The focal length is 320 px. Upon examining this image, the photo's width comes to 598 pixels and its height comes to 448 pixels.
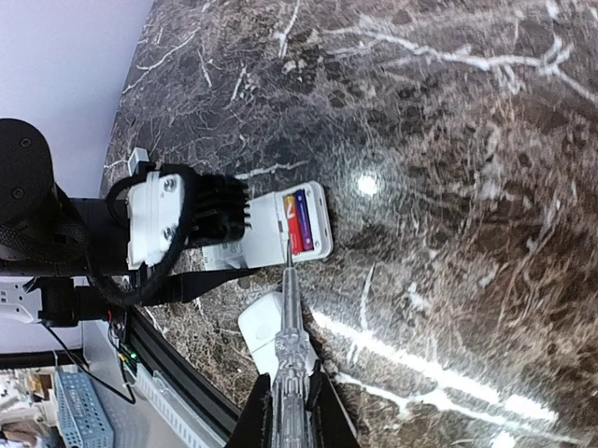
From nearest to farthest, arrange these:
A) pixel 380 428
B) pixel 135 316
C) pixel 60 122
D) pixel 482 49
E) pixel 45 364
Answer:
1. pixel 482 49
2. pixel 380 428
3. pixel 135 316
4. pixel 60 122
5. pixel 45 364

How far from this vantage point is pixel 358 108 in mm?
221

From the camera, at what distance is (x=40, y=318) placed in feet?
1.200

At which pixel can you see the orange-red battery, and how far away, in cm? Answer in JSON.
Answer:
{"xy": [295, 226], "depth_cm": 23.0}

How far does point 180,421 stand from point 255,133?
35.7 centimetres

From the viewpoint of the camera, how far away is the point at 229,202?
0.493 feet

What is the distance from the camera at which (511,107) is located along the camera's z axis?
15.2 cm

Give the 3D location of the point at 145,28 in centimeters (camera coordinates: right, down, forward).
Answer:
(-31.2, -42.2, 55.1)

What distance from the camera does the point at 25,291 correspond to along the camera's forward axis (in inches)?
13.90

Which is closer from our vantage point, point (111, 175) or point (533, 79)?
point (533, 79)

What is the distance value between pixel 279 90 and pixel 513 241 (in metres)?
0.226

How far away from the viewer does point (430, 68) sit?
186 mm

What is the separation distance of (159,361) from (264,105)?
0.349 metres

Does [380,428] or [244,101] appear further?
[244,101]

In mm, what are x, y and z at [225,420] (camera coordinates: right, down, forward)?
(-68, 207, 290)

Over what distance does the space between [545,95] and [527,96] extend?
0.012 m

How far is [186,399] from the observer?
33.8cm

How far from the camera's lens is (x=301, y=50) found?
26.1cm
